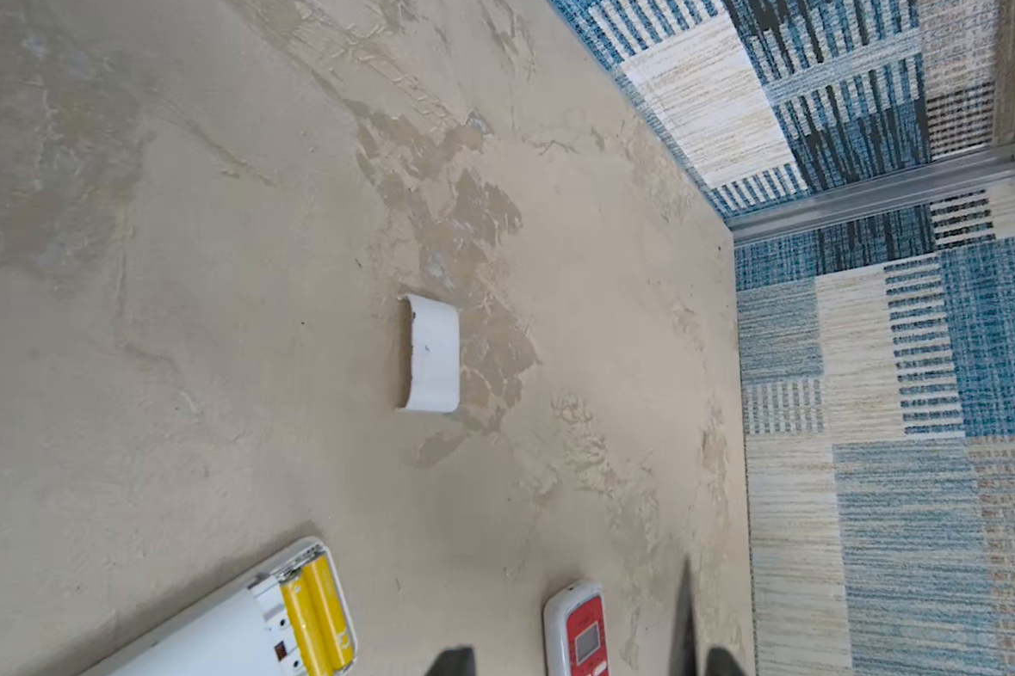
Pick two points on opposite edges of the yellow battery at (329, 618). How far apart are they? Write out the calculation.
Physical size ≈ 4.3 cm
Edge pixels: (313, 561), (345, 669)
Size in the image = √((345 − 313)² + (669 − 561)²) = 113 px
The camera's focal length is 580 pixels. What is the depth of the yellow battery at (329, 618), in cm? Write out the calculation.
Distance = focal length × physical size / size in the image = 580 × 4.3 / 113 = 22.1 cm
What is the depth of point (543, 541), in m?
0.364
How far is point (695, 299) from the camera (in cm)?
65.0
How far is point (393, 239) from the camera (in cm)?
29.2
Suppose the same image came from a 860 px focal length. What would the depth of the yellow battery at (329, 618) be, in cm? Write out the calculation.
Distance = focal length × physical size / size in the image = 860 × 4.3 / 113 = 32.7 cm
